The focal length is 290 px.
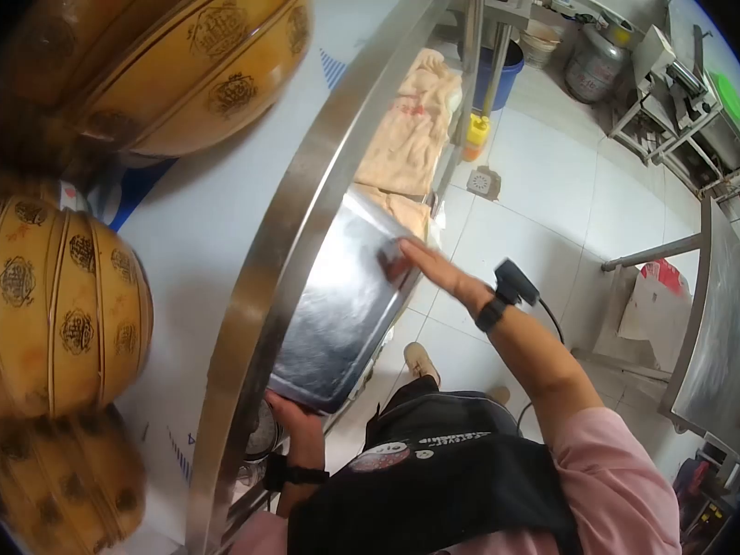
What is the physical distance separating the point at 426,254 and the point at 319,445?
32.4cm

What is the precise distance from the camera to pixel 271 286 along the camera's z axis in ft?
0.598

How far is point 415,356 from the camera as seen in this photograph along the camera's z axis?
1156 millimetres

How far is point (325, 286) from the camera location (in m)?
0.431

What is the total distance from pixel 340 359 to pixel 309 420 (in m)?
0.115

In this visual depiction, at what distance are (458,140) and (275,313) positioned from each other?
108.5 centimetres

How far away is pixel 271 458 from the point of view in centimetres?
38.4

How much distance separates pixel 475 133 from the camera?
1.003 meters

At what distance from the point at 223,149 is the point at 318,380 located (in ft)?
1.211

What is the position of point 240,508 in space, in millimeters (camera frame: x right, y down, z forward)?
(-214, 381, 317)

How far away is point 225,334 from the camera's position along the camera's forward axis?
0.605 ft

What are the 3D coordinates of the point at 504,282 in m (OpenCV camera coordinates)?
(0.176, 0.006, 0.343)

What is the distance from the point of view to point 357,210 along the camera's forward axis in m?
0.462

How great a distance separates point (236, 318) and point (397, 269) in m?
0.337

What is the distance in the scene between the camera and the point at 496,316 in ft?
1.084

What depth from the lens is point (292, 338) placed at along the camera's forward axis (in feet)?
1.372

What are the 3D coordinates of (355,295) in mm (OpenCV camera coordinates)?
(-24, 29, 455)
